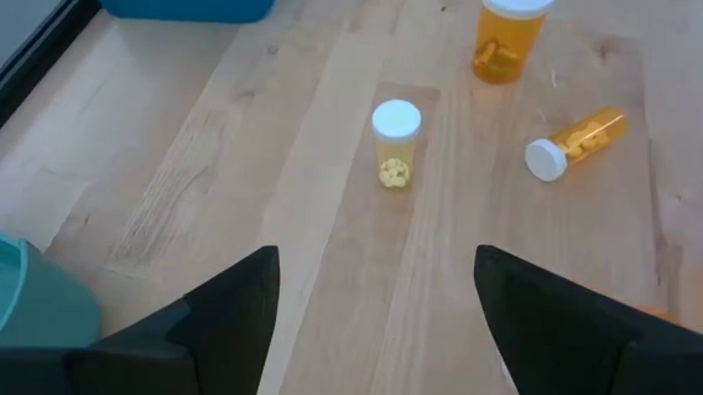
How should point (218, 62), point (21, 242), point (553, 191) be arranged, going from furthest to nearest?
point (218, 62), point (553, 191), point (21, 242)

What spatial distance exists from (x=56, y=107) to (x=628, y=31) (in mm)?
471

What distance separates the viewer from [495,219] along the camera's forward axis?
0.25 metres

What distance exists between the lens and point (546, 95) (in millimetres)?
292

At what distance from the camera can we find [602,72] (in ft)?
0.98

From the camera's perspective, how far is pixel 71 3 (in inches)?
14.66

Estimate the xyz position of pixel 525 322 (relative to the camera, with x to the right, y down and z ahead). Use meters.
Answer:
(0.036, 0.026, 0.083)

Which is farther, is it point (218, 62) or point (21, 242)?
point (218, 62)

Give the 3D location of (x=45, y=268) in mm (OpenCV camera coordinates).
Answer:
(-152, 35, 193)

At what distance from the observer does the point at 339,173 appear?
0.28 meters

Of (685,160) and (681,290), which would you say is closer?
(681,290)

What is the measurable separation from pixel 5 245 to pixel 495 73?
13.13 inches

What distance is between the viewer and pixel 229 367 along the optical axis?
0.07 metres

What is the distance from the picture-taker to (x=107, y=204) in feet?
0.92

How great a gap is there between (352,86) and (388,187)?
0.10 meters

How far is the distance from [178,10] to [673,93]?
0.40m

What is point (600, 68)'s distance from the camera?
0.983 feet

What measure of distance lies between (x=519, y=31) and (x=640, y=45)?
0.12 m

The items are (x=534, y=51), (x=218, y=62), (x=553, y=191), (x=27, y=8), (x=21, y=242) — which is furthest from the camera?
(x=27, y=8)

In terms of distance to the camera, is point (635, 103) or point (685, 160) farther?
point (635, 103)

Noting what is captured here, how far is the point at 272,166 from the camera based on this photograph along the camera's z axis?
283 mm

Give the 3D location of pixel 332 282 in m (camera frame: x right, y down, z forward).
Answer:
(-0.012, 0.051, 0.239)

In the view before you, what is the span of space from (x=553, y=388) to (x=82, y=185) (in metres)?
0.32
